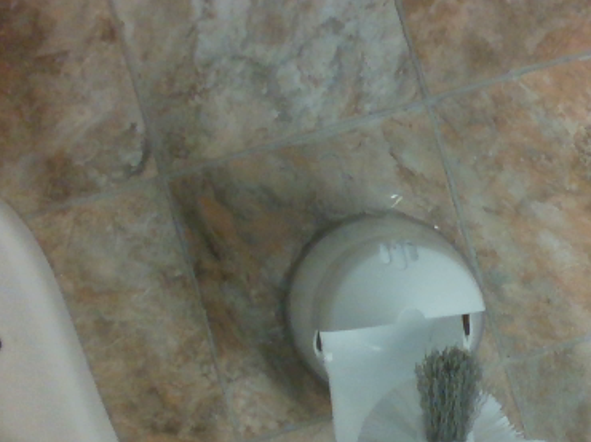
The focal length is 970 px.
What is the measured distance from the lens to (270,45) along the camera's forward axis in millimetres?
639

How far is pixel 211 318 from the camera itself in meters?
0.627

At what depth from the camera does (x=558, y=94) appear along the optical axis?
63.3cm

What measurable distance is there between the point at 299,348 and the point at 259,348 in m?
0.026

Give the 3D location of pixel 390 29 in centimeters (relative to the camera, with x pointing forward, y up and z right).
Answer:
(64.0, 12.7, 6.3)

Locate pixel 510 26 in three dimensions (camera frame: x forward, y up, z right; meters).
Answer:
(0.638, 0.129, 0.142)

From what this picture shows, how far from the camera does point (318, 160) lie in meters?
0.634

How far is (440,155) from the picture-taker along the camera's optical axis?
0.630 m

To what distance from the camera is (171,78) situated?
63.7 cm

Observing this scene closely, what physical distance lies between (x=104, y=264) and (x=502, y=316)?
25.9 cm

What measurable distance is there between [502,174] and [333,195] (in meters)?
0.112

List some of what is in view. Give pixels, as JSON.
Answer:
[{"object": "grey bristle tuft", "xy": [449, 394]}]

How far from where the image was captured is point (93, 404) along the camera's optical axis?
0.618 m

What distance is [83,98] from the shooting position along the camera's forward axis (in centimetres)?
63.7

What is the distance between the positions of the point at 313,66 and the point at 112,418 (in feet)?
0.860
